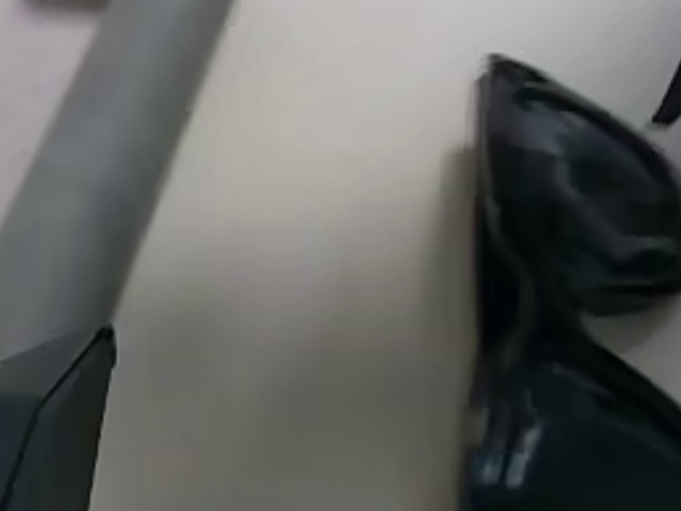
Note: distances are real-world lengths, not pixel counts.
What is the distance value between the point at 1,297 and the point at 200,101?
9.5 centimetres

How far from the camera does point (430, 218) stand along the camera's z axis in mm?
253

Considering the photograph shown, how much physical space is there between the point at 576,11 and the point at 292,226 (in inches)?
4.29

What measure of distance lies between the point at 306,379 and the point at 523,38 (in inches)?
4.91

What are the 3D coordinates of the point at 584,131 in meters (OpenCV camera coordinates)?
(0.056, -0.028, 0.243)

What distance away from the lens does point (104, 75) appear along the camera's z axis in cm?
24.8

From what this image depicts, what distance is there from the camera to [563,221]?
0.733 feet

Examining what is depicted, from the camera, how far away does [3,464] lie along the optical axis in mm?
90

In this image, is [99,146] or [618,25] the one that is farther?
[618,25]

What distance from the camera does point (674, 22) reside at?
0.296 meters

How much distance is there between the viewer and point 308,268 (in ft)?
0.802

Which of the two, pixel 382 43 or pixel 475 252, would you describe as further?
pixel 382 43

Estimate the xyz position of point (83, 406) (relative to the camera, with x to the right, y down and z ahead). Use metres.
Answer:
(-0.028, 0.016, 0.111)

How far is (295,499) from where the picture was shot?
8.14 inches

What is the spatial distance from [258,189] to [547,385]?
3.75 inches

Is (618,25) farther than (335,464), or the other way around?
(618,25)

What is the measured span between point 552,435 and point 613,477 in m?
0.014

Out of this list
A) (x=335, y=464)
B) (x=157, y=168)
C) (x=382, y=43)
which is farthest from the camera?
(x=382, y=43)

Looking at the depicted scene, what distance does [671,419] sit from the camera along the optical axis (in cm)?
20.0

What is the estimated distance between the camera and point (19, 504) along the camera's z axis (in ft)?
0.288

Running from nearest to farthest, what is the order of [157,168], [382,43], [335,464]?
[335,464]
[157,168]
[382,43]

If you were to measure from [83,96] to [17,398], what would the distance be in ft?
0.508

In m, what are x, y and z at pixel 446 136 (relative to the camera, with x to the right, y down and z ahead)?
(0.027, -0.030, 0.270)
